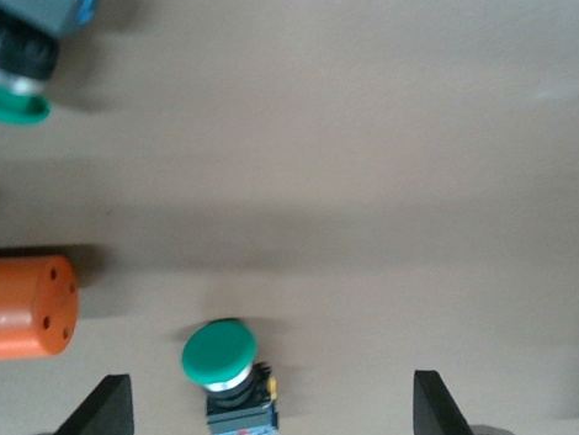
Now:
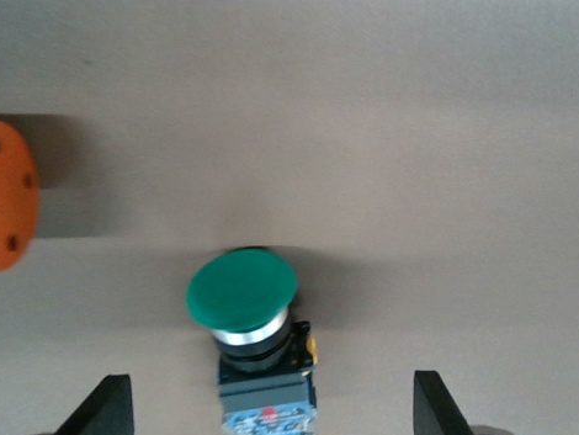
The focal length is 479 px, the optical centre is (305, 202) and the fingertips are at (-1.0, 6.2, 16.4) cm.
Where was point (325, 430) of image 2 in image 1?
out of view
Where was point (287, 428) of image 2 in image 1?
out of view
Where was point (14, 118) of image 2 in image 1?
[61, 249]
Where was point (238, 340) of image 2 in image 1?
[218, 388]
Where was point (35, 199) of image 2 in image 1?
[76, 299]
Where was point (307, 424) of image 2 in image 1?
out of view
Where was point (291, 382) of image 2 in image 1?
[257, 412]
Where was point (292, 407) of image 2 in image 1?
[259, 429]
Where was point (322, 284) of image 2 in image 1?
[281, 340]
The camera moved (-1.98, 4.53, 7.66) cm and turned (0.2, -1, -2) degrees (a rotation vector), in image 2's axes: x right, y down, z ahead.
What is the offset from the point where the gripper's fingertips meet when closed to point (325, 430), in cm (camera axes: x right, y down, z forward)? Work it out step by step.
In image 1: out of view, so can't triangulate
Estimated depth ≈ 23.4 cm
Right of the camera = (x - centre x) × depth / focal length = (325 - 305) × 23.4 / 479 = 1.0 cm
Down from the camera = (y - centre y) × depth / focal length = (430 - 202) × 23.4 / 479 = 11.1 cm
Offset = (right, down, depth) - fingertips = (1.0, 11.1, 23.4) - (-1.0, 6.2, 16.4) = (2.0, 4.9, 7.0) cm
If I closed now, would that point be between the fingertips? no
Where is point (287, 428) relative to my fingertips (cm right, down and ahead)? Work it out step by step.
In image 1: out of view, so can't triangulate
Estimated depth ≈ 19.1 cm
Right of the camera = (x - centre x) × depth / focal length = (287 - 305) × 19.1 / 479 = -0.7 cm
Down from the camera = (y - centre y) × depth / focal length = (428 - 202) × 19.1 / 479 = 9.0 cm
Offset = (right, down, depth) - fingertips = (-0.7, 9.0, 19.1) - (-1.0, 6.2, 16.4) = (0.3, 2.8, 2.7) cm
If I closed now, would that point be between the fingertips? no
